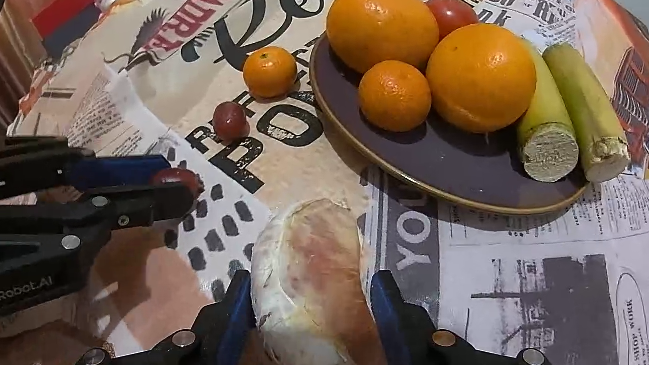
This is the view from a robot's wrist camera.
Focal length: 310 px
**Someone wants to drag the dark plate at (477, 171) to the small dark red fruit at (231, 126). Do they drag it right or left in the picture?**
left

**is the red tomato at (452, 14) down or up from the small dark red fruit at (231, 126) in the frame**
up

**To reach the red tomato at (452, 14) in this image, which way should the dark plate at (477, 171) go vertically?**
up

